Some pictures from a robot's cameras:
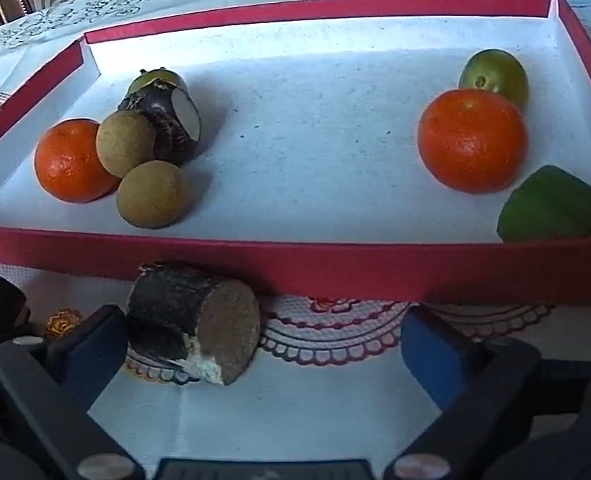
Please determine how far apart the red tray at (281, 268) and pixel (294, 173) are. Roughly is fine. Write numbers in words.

seven centimetres

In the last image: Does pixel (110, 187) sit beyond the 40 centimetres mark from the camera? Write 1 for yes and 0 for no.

0

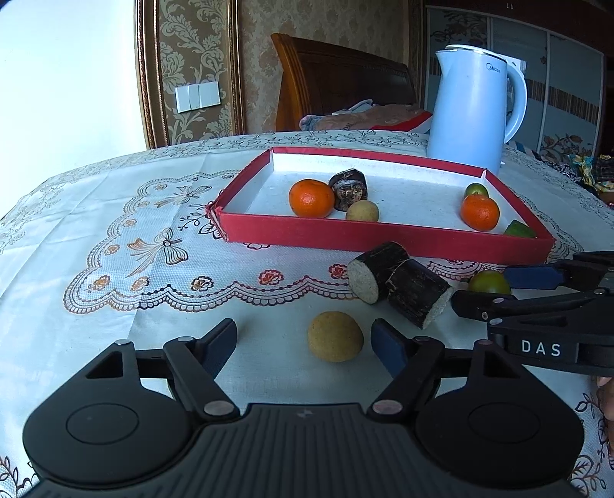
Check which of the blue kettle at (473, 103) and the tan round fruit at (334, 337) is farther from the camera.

the blue kettle

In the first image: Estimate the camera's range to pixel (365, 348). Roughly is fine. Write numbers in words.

seventeen centimetres

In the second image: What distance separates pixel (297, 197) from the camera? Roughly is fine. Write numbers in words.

twenty-six centimetres

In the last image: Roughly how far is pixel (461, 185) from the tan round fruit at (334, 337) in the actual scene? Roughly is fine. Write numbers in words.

thirty-three centimetres

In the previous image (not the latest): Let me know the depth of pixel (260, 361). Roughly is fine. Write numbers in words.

seventeen centimetres

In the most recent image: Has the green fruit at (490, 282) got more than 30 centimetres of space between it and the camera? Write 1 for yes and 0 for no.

0

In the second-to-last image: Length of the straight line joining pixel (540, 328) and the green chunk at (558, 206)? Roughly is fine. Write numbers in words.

four centimetres

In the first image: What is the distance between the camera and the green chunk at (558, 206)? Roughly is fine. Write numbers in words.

fifteen centimetres

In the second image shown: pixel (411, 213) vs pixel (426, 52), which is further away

pixel (426, 52)

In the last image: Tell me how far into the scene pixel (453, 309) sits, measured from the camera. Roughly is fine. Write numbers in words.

eighteen centimetres

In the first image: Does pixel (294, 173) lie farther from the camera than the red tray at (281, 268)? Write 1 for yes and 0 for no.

1

